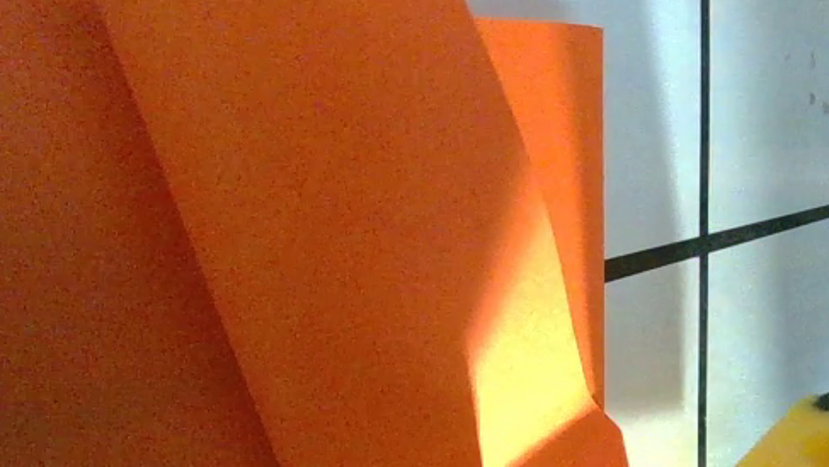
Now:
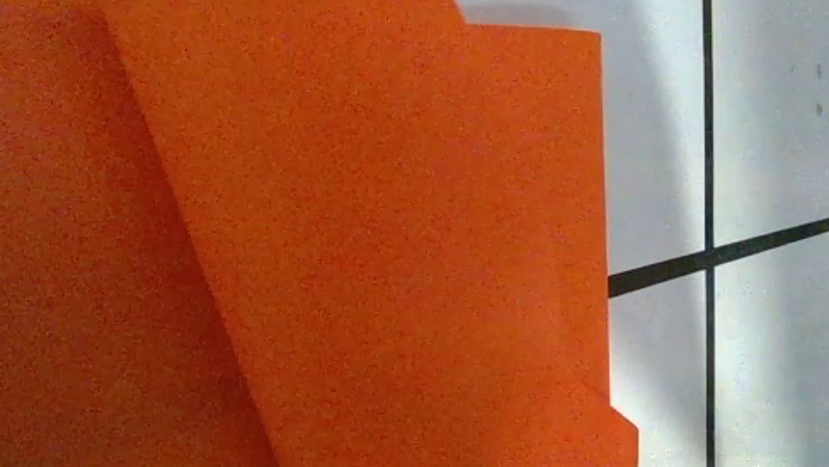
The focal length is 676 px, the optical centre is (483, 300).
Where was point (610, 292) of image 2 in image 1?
[605, 280]
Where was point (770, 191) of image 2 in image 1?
[763, 180]
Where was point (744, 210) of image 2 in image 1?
[738, 198]
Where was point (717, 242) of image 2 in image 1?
[711, 230]
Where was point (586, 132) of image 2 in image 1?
[583, 119]
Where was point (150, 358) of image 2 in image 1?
[144, 348]
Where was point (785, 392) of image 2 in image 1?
[774, 381]
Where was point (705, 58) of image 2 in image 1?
[701, 46]
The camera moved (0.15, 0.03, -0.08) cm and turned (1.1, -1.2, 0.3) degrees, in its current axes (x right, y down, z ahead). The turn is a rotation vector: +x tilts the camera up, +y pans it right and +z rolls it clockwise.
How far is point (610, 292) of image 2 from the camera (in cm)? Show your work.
Match in image 1: (605, 280)
Lens distortion: small
With the camera's turn undone = (605, 280) rotated by (-1.1, 1.2, -0.3) degrees = (620, 292)
Parallax in x = 620 - 610 = 10 px
Pixels from centre = 620 - 483 = 137 px
Depth = (focal length * move right - pixels from centre * move ahead) / parallax = (676 * 0.15 - 137 * (-0.08)) / 10 = (101.4 - (-10.96)) / 10 = 112.36 / 10 = 11.2 cm
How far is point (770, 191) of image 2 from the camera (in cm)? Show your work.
Match in image 1: (763, 180)
Lens distortion: small
With the camera's turn undone = (763, 180) rotated by (-1.1, 1.2, -0.3) degrees = (778, 191)
Parallax in x = 778 - 770 = 8 px, too small to triangulate
Estimated depth ~ 16.1 cm
